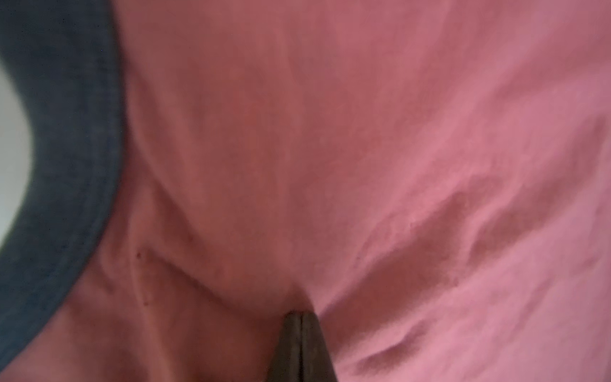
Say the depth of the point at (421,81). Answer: 7.9 centimeters
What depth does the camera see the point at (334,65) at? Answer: 7.7 centimeters
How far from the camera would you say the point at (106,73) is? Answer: 6.5 centimeters
